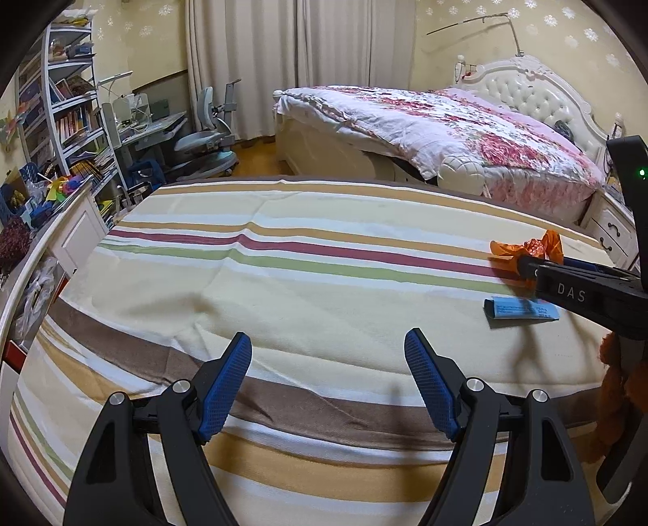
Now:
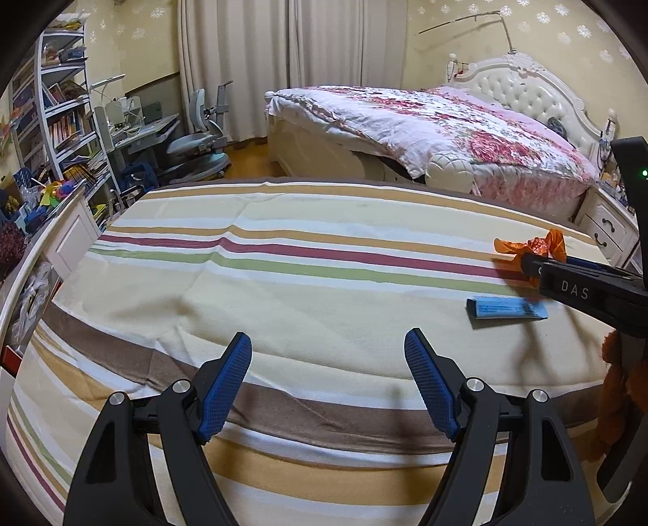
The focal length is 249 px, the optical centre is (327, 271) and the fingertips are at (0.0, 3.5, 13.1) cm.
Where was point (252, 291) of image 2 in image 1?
[273, 289]
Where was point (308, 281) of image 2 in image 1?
[333, 280]
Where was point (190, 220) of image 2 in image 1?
[206, 216]
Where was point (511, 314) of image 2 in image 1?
[525, 315]
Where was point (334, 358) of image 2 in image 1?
[360, 357]
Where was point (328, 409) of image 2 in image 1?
[354, 408]
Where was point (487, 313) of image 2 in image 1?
[504, 314]
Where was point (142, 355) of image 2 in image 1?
[158, 354]
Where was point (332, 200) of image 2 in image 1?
[350, 199]
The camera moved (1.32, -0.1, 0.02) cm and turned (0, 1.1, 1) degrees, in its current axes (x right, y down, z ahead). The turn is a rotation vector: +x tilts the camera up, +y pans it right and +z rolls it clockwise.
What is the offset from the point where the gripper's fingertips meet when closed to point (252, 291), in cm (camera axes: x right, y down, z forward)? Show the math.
In image 1: (273, 289)
Lens distortion: too large to triangulate
Estimated depth: about 17.6 cm
Right of the camera: about -5.5 cm
Down from the camera: about 1.4 cm
From the fingertips = (right, down, depth) - fingertips = (-5.5, 1.4, 17.6) - (0.0, 3.5, 13.1) = (-5.5, -2.1, 4.5) cm
Between the fingers? no
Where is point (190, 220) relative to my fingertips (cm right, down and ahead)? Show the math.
In image 1: (206, 216)
Lens distortion: too large to triangulate
Estimated depth: about 25.0 cm
Right of the camera: about -15.6 cm
Down from the camera: about -5.9 cm
From the fingertips = (right, down, depth) - fingertips = (-15.6, -5.9, 25.0) - (0.0, 3.5, 13.1) = (-15.6, -9.4, 11.9) cm
Between the fingers? no
